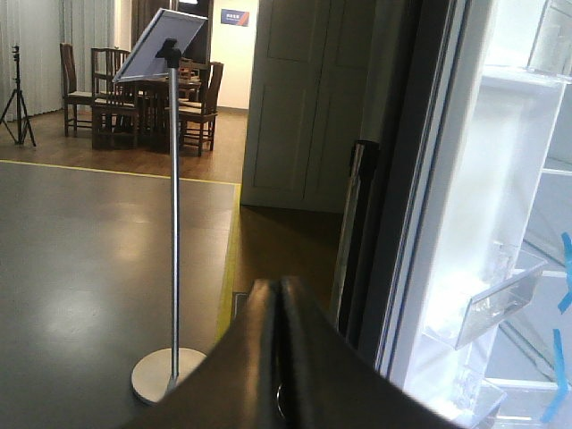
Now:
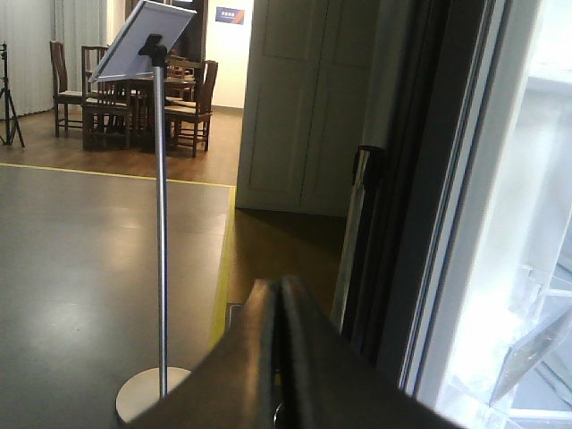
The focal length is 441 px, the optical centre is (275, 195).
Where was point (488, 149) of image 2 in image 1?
[451, 135]
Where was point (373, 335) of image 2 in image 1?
[360, 295]
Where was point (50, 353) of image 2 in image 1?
[68, 335]
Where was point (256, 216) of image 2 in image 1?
[260, 213]
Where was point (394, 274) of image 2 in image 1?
[377, 242]
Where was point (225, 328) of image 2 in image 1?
[232, 315]
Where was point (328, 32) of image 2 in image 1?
[330, 35]
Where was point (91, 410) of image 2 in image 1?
[108, 385]
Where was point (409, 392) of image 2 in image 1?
[390, 341]
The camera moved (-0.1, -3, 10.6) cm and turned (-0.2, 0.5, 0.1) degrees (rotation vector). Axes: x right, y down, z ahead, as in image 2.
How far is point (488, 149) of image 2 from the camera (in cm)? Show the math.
Match in image 1: (451, 135)
Lens distortion: small
With the camera's turn undone = (451, 135) rotated by (0.2, -0.5, -0.1) degrees = (447, 133)
Disparity in x = 447 − 488 = -41 px
Pixels from centre = 447 − 275 = 172 px
Depth = (focal length × move right − pixels from centre × move ahead) ÷ disparity = (441 × (-0.1) − 172 × 10.6) ÷ (-41) = (-44.1 − 1823.2) ÷ (-41) = -1867.3 ÷ (-41) = 45.5 cm
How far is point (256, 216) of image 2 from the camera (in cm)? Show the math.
Match in image 1: (260, 213)
Lens distortion: small
With the camera's turn undone = (260, 213) rotated by (0.2, -0.5, -0.1) degrees = (256, 211)
Disparity in y = 211 − 216 = -5 px, too small to triangulate
Estimated depth ≈ 318.1 cm
